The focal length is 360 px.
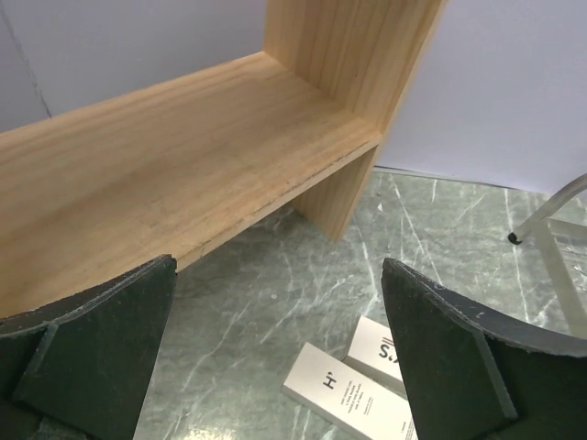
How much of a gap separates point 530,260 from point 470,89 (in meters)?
0.304

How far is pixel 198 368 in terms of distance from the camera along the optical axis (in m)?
0.418

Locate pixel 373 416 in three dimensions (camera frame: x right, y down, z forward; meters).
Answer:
(0.088, 0.210, 0.384)

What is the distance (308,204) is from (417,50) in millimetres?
286

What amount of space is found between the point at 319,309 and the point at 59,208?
33.3 centimetres

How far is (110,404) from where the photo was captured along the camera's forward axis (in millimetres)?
97

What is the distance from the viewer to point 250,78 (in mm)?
419

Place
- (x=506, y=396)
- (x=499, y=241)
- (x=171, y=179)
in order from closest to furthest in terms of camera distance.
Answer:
(x=506, y=396) → (x=171, y=179) → (x=499, y=241)

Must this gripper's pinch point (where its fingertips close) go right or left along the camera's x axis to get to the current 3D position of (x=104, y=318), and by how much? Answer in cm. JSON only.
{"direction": "left", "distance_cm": 4.3}

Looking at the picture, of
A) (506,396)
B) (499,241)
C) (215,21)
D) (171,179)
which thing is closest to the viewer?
(506,396)

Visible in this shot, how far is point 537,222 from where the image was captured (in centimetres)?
58.1

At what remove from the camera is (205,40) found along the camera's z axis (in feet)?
1.632

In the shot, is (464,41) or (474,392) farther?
(464,41)

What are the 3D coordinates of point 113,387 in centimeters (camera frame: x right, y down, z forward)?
(-5.0, 4.6, 9.8)

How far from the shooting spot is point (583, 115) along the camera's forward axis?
592 millimetres

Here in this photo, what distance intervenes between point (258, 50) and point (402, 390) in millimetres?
486

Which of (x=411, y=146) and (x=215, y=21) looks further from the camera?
(x=411, y=146)

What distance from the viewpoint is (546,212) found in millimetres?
564

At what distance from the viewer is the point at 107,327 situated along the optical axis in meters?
0.096

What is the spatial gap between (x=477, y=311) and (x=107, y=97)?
24.16 inches

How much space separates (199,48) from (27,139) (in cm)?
28.2

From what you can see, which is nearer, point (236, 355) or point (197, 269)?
point (236, 355)

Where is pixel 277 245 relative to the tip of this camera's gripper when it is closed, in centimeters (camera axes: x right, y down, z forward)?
(-1.6, 1.7, 39.3)

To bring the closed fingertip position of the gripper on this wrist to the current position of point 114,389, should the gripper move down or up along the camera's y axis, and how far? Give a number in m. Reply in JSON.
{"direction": "down", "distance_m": 0.029}

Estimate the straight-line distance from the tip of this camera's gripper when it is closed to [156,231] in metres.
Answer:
0.156

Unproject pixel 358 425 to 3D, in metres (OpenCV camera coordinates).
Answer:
(0.070, 0.216, 0.378)

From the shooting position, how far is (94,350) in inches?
3.50
